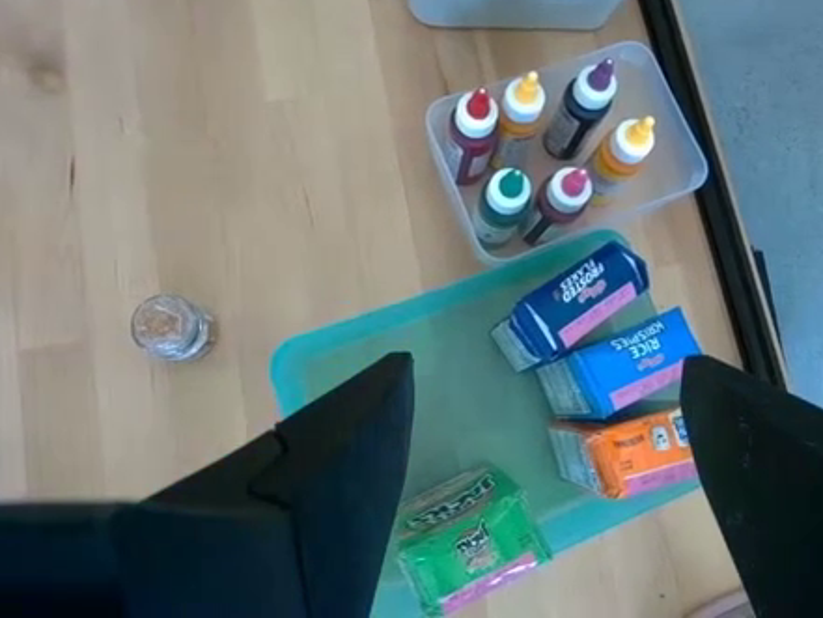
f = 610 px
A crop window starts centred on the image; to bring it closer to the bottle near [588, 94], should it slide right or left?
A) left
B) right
B) right
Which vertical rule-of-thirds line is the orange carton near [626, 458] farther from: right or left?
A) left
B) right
A) left
